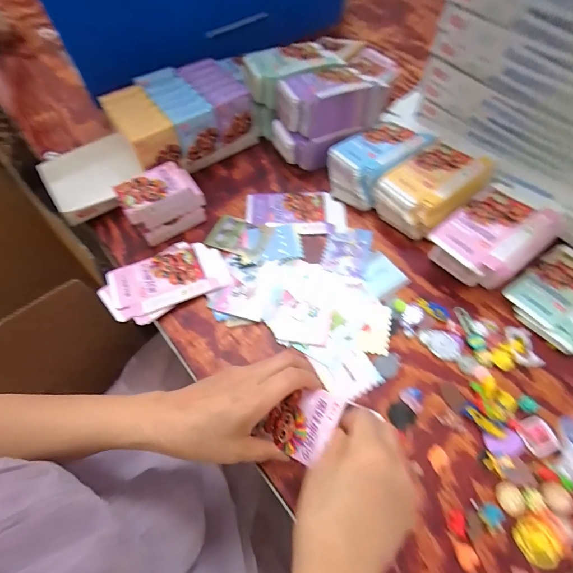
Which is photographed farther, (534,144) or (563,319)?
(534,144)

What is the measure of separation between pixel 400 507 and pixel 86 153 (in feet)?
2.112

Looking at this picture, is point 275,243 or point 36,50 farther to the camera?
point 36,50

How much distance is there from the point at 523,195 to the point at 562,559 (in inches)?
15.88

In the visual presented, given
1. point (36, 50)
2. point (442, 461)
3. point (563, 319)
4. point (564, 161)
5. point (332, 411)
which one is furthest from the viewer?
point (36, 50)

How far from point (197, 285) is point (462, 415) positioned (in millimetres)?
353

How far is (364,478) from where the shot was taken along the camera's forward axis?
22.4cm

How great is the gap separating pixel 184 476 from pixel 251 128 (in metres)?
0.519

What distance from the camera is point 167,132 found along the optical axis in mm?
488

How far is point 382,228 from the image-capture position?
19.68 inches

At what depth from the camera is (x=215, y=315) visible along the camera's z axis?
43.4 cm

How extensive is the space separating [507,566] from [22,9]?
149.5 centimetres

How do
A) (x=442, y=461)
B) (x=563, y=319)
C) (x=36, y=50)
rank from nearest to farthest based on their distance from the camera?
1. (x=442, y=461)
2. (x=563, y=319)
3. (x=36, y=50)

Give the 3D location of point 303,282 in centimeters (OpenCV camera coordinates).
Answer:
(2.2, -0.5, 45.1)

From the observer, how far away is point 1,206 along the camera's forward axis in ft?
1.818

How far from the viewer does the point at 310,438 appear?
0.301m

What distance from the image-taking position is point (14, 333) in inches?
22.55

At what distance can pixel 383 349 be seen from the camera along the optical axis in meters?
0.403

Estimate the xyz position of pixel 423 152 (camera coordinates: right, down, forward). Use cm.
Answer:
(19.7, -19.4, 48.4)

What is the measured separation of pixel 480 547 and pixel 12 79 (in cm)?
120.4

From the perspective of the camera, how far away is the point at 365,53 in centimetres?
64.7

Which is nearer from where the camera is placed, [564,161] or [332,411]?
[332,411]

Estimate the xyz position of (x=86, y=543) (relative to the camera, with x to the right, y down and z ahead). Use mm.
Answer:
(-122, 157, 205)
